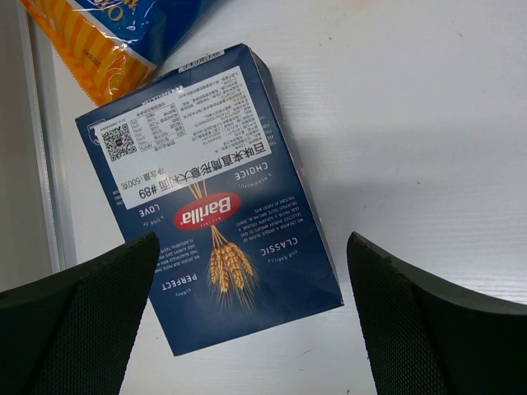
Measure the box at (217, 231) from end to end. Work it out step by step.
Real span ≈ 19.4 cm
Endpoints: (165, 76), (252, 332)
Span in the image = √((252 - 165)² + (332 - 76)²) = 270 px
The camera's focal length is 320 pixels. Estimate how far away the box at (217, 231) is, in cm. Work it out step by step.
Distance = focal length × real span / span in the image = 320 × 19.4 / 270 = 23.0 cm
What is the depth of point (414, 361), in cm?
7.6
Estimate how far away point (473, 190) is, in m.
0.279
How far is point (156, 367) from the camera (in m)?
0.335
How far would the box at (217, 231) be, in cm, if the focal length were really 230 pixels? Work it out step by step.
Distance = focal length × real span / span in the image = 230 × 19.4 / 270 = 16.5 cm
